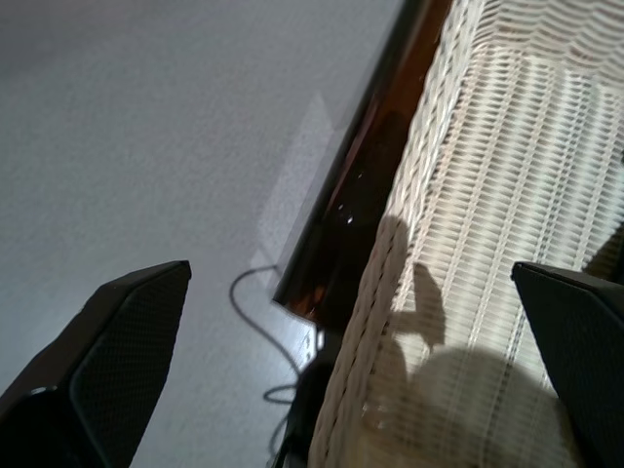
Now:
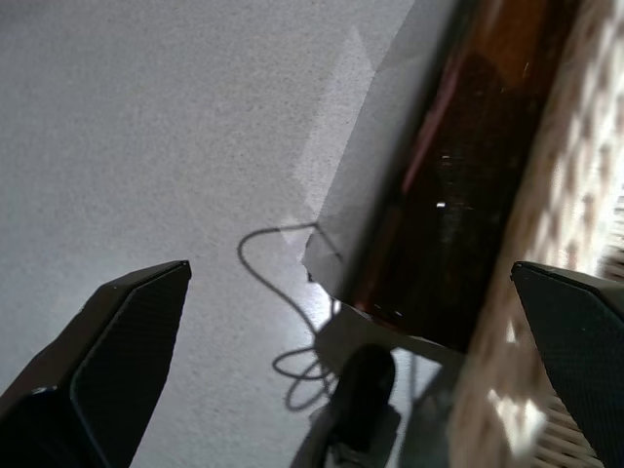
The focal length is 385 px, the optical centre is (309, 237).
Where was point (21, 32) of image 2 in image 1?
[28, 80]
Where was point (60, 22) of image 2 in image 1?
[64, 74]
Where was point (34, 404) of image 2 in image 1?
on the gripper
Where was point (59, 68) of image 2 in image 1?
[60, 113]
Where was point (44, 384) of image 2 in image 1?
on the gripper
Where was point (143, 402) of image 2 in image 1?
on the gripper
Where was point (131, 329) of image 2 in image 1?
on the gripper
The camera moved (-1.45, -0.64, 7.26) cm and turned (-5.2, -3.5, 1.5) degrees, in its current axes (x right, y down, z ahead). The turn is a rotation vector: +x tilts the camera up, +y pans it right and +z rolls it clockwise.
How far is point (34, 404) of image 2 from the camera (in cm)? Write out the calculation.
Same point in image 1: it moves with the camera, so can't triangulate
Estimated depth ≈ 5.7 cm
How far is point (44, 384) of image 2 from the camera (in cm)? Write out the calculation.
Same point in image 1: it moves with the camera, so can't triangulate
Estimated depth ≈ 5.9 cm
